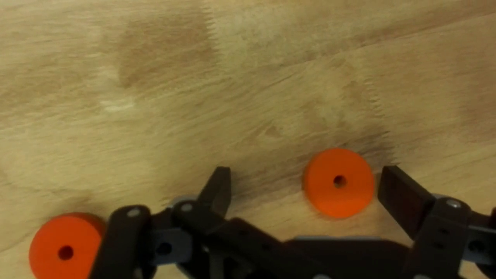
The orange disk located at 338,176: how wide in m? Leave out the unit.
0.037
